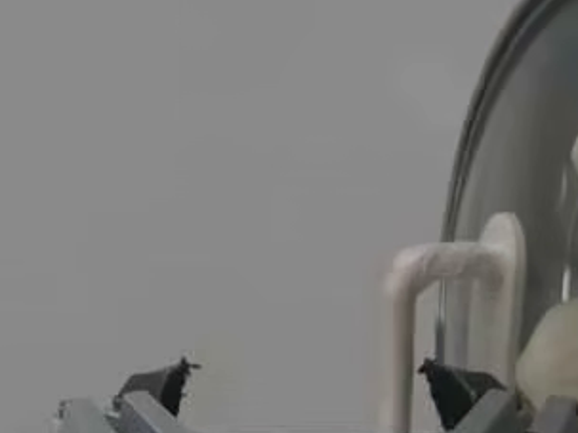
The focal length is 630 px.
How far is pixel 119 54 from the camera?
0.58 m

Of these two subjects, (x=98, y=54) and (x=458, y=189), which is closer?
(x=458, y=189)

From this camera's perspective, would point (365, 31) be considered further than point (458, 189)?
Yes

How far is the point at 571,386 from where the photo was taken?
0.29 metres

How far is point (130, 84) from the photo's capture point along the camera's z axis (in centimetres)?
57.9

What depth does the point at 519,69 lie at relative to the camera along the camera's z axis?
29.6cm

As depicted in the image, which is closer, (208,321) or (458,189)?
(458,189)

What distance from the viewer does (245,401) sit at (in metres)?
0.54

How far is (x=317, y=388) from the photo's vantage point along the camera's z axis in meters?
0.55

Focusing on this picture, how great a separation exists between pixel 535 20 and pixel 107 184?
1.299ft

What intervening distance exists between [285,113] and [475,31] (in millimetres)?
208

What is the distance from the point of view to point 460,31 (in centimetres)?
62.5

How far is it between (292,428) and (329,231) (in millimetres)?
176

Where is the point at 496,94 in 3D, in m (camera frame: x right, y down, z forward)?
(0.100, -0.059, 0.308)

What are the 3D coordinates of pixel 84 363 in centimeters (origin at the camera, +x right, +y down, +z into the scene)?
(-17.4, 12.4, 52.4)

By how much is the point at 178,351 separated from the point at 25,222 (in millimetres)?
174

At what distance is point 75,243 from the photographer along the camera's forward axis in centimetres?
54.2

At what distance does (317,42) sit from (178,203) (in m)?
0.20

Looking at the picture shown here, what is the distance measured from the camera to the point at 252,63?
597 millimetres

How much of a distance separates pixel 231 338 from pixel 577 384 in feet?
1.05

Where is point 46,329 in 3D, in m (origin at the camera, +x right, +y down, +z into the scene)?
(-0.206, 0.095, 0.524)
